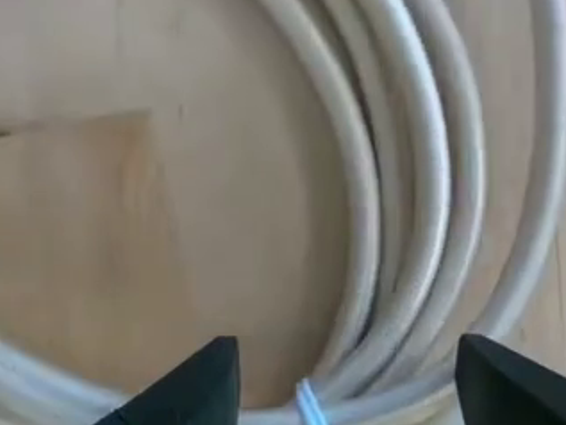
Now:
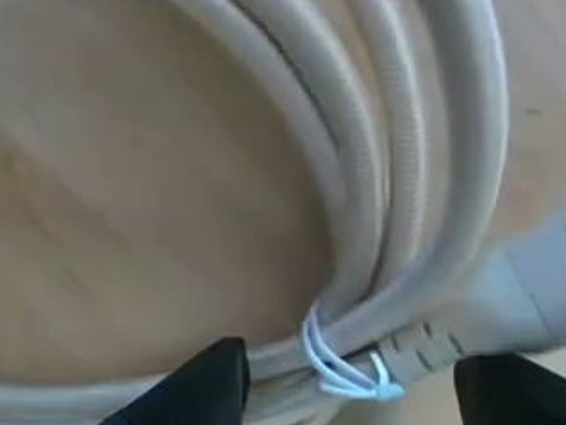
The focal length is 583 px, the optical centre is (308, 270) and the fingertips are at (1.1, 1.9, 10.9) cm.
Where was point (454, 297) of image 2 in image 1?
[427, 424]
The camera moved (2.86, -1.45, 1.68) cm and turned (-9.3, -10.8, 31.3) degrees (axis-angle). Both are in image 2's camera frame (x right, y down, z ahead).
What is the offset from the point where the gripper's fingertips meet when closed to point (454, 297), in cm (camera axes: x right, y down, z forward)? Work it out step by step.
In image 1: (427, 424)
Lens distortion: small
Corrected for the turn = (427, 424) rotated by (9.3, 10.8, -31.3) degrees = (581, 220)
Disparity in x = 581 − 454 = 127 px
Pixels from centre = 581 − 308 = 273 px
Depth = (focal length × move right − pixels from centre × move ahead) / disparity = (583 × 2.86 − 273 × 1.68) / 127 = (1667.38 − 458.64) / 127 = 1208.74 / 127 = 9.5 cm
Right of the camera = (x − centre x) × depth / focal length = (454 − 308) × 9.5 / 583 = 2.4 cm
Down from the camera = (y − centre y) × depth / focal length = (297 − 270) × 9.5 / 583 = 0.4 cm
Offset = (right, down, depth) − fingertips = (2.4, 0.4, 9.5) − (1.1, 1.9, 10.9) = (1.3, -1.5, -1.4) cm
Would closing now pinch that exact spot? no
